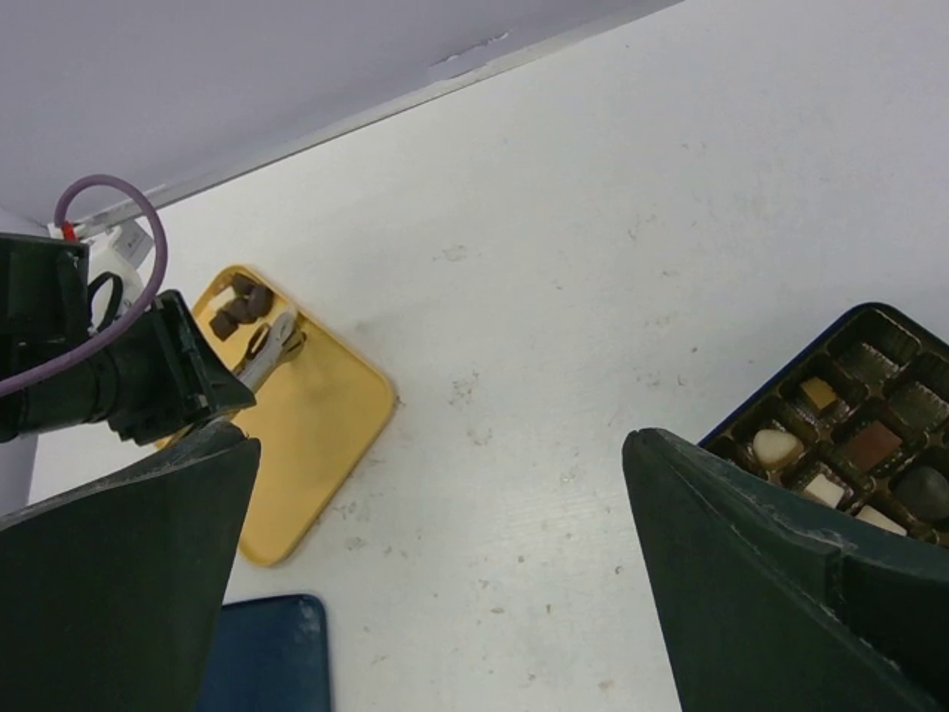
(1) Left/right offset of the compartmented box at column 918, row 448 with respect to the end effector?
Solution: Right: 0.301 m
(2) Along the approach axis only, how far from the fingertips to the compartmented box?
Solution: 0.132 m
